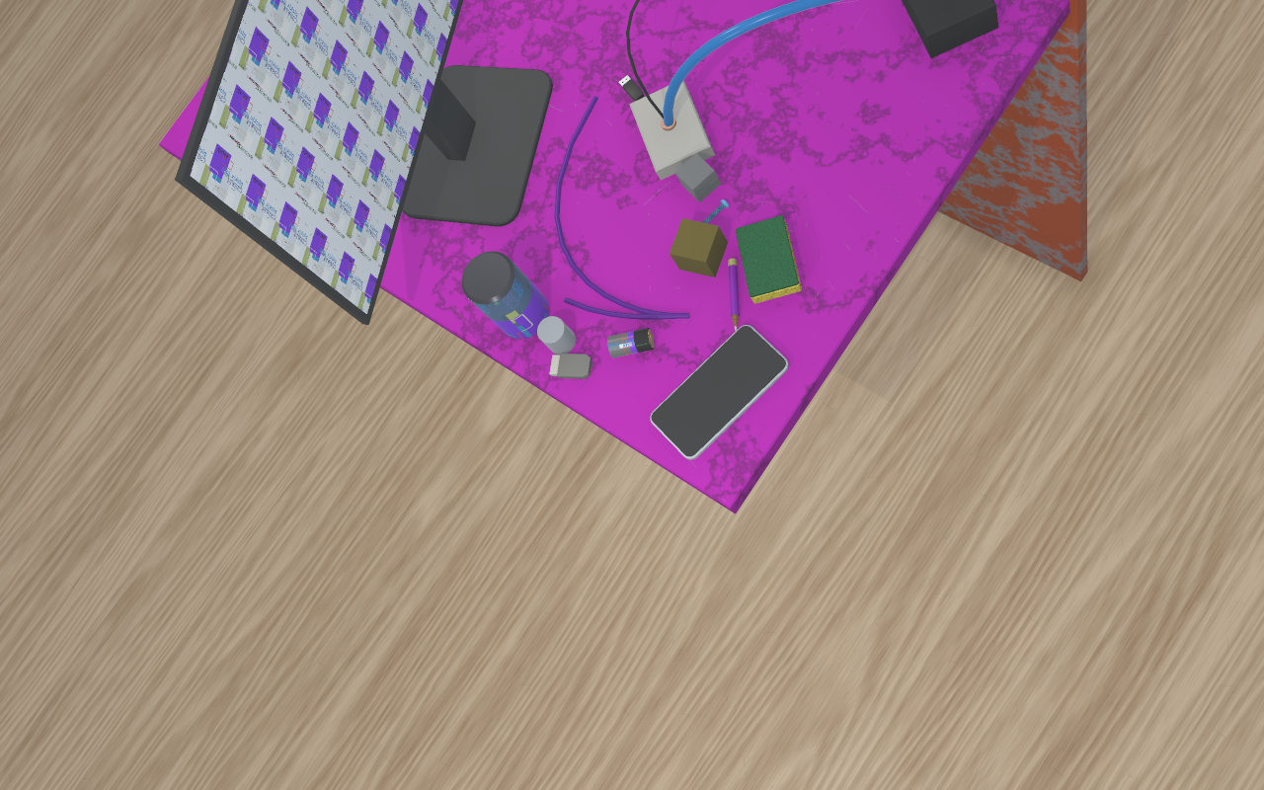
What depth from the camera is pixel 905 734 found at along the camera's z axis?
225.9cm

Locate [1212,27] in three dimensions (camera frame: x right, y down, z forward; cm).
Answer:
(101.7, -64.5, 248.0)

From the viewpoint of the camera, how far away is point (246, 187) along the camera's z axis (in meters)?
1.382

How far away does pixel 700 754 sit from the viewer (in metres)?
2.345

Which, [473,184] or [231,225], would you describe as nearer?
[473,184]

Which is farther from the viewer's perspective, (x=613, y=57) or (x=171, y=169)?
(x=171, y=169)

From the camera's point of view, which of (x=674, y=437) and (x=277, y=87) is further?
(x=674, y=437)

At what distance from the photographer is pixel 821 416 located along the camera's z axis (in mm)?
2467

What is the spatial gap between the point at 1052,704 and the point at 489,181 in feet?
3.940

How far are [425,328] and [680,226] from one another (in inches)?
47.49

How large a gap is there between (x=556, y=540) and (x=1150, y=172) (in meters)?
1.218

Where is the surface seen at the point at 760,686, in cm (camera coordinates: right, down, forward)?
(21.4, 48.5, 235.1)

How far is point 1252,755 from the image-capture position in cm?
210.3

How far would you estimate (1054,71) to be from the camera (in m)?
1.819

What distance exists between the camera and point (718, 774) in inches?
91.57

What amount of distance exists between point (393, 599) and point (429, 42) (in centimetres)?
123.6

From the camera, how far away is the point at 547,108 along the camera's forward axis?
1811 mm
